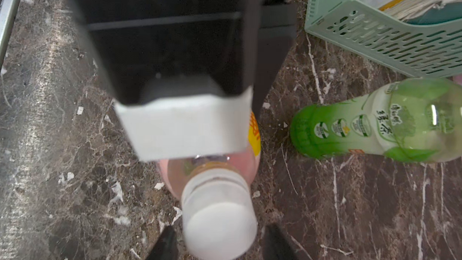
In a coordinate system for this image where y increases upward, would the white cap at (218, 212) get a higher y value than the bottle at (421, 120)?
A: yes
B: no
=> B
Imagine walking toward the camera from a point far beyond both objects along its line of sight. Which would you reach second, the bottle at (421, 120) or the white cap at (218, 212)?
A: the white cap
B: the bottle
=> A
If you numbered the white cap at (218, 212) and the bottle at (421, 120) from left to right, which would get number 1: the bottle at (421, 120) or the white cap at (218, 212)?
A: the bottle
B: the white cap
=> B
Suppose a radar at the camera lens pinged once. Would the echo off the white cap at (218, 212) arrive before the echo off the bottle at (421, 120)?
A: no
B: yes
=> B
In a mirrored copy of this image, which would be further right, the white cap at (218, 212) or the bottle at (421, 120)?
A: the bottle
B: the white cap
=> B
